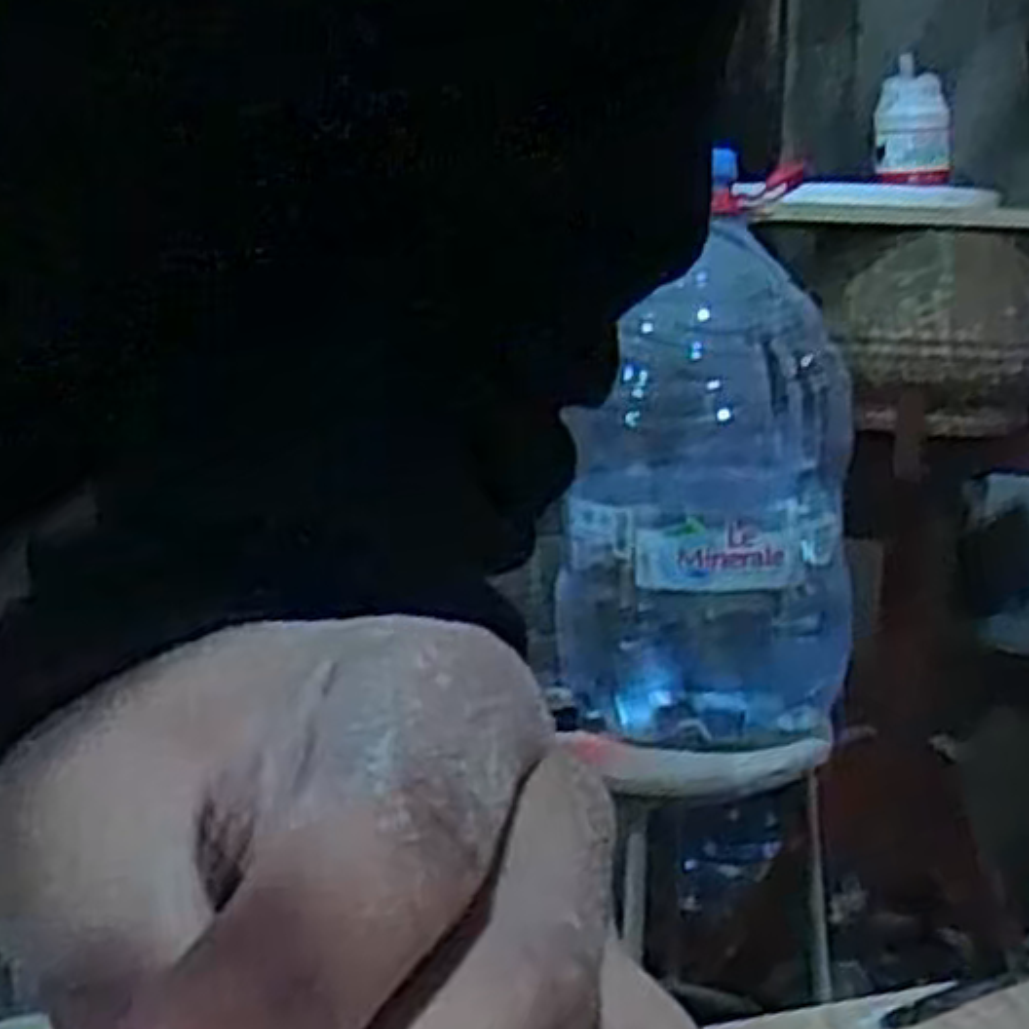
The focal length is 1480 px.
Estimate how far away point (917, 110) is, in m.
1.617
